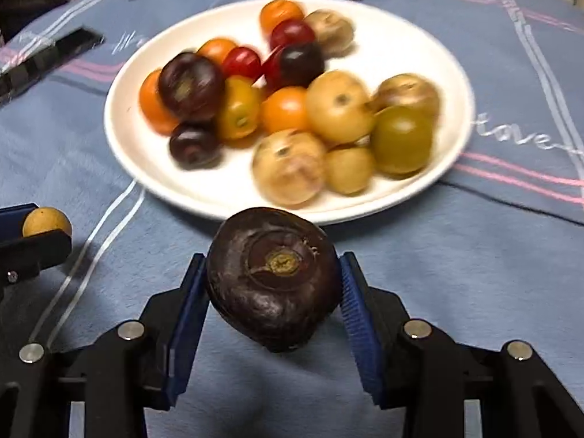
Measured across, the dark purple fruit at [192, 143] comes to 3.0 cm.
The plate at [391, 47] has a depth from the camera of 28.0 cm.
By my estimate, the small yellow fruit at [45, 219] is 14.5 cm from the camera.
